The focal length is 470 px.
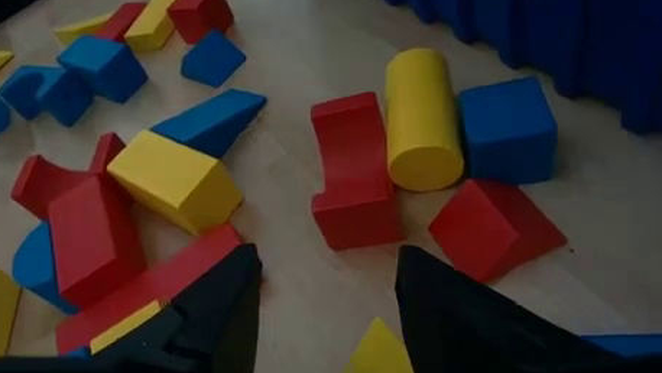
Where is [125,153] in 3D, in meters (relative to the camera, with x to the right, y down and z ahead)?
(-0.105, -0.017, 0.229)

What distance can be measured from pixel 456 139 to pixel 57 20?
0.436 meters

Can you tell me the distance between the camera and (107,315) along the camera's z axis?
0.188 metres

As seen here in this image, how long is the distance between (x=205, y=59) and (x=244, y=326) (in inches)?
9.78

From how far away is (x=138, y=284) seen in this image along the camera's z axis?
19.5 centimetres

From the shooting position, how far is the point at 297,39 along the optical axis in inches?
11.97

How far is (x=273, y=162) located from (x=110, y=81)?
0.472 feet

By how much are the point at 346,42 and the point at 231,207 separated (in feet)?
0.425

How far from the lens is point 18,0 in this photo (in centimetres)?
48.4

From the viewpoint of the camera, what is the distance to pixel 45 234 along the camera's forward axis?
20.8cm

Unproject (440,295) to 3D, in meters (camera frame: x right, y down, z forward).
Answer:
(0.019, 0.019, 0.084)

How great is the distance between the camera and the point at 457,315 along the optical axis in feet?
0.254

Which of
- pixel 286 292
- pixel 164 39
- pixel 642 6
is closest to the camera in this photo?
pixel 642 6

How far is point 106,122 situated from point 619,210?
293 mm

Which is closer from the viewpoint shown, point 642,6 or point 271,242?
point 642,6

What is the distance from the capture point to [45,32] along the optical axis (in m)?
0.432

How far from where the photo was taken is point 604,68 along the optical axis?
0.193 meters

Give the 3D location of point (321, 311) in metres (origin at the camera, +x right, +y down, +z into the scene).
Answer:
(-0.004, 0.049, 0.184)

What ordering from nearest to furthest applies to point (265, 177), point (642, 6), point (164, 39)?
point (642, 6) < point (265, 177) < point (164, 39)

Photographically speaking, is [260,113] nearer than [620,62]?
No

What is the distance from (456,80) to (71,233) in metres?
0.201

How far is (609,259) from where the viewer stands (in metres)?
0.171

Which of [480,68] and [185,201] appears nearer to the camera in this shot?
[185,201]
